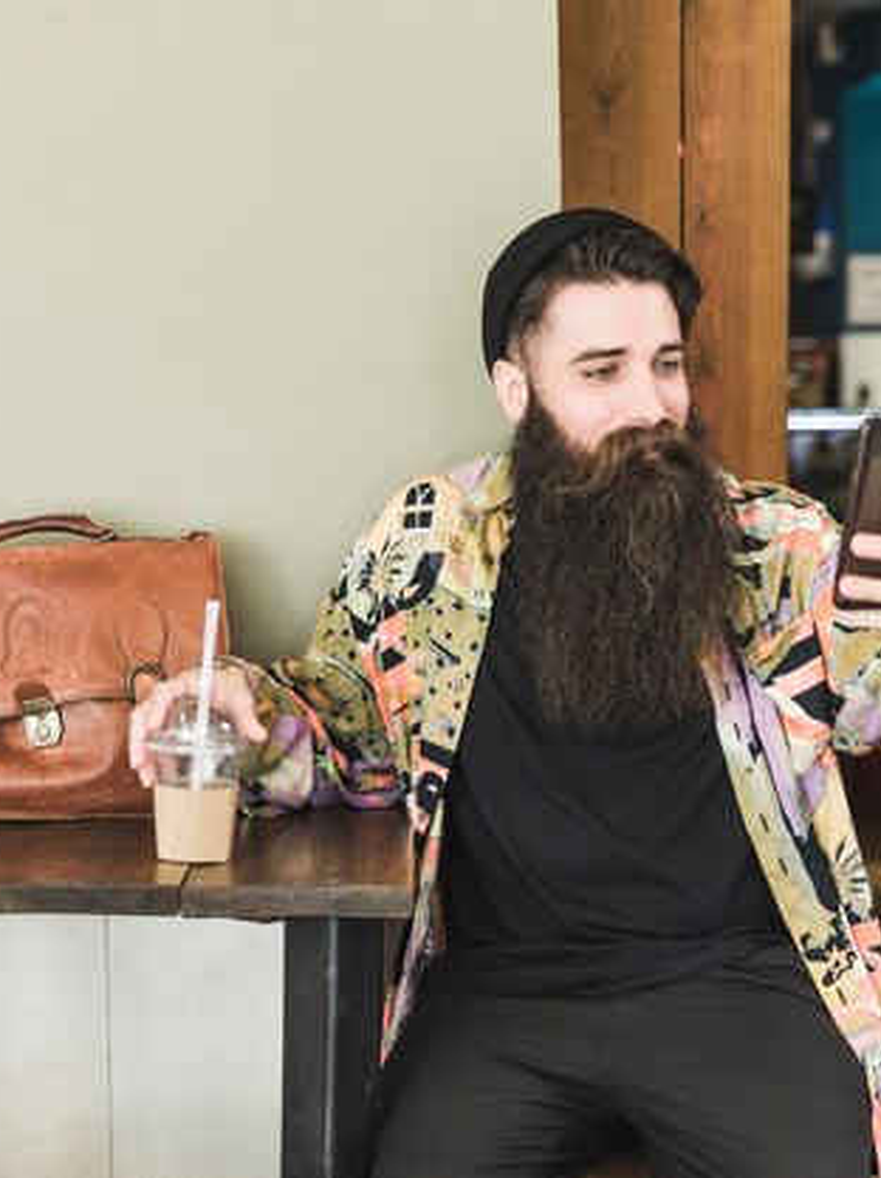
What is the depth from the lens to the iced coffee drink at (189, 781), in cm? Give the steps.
Edges: (191, 696), (201, 865)
Physical size across the view ≈ 16.5 cm
Size in pixels = √((201 - 191)² + (865 - 696)²) = 169 px
Focal length ≈ 2080 px
Distance = focal length · physical size / size in pixels = 2080 · 16.5 / 169 = 203.1 cm
